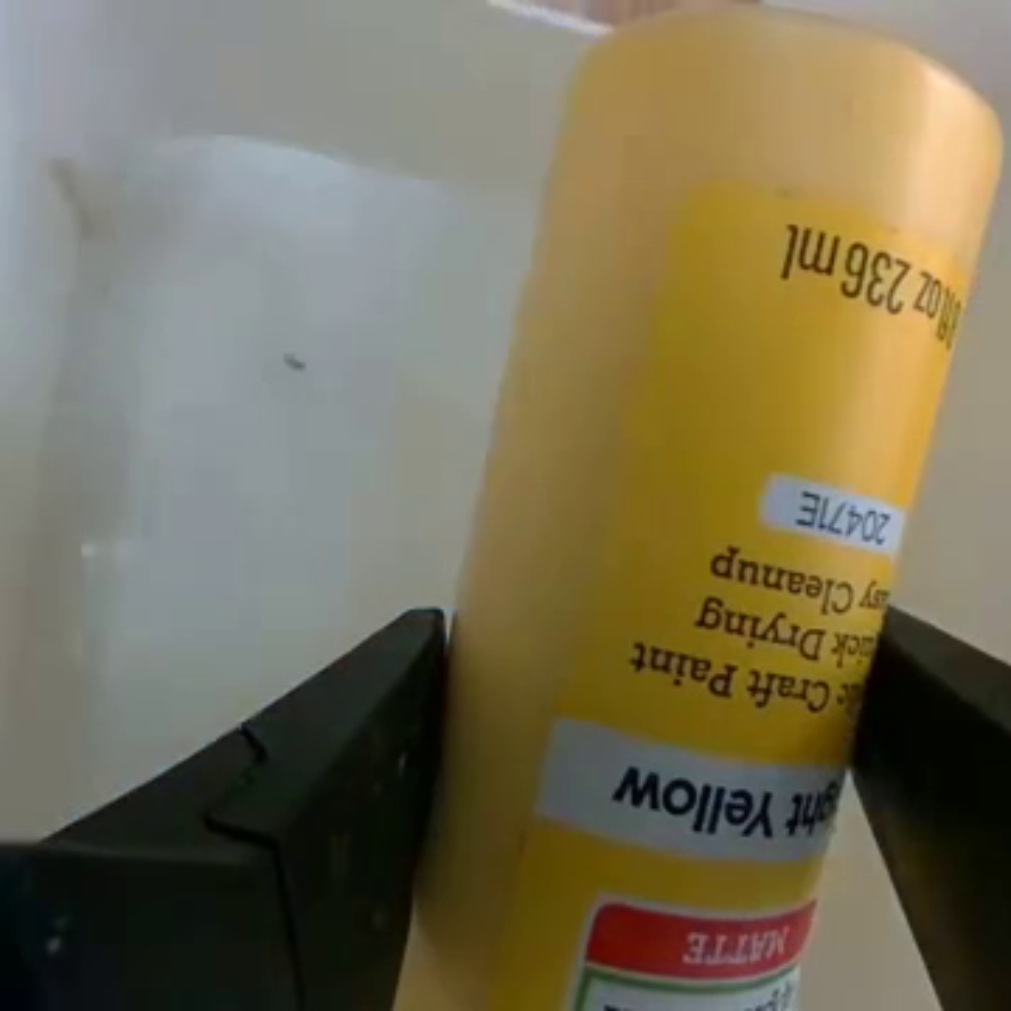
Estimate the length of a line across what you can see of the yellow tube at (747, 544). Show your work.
Actual size ≈ 4.1 cm
Edges: (484, 484), (894, 578)
Size in pixels = √((894 − 484)² + (578 − 484)²) = 421 px
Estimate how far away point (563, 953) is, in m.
0.081
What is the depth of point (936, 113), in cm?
8.1
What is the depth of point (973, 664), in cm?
8.6
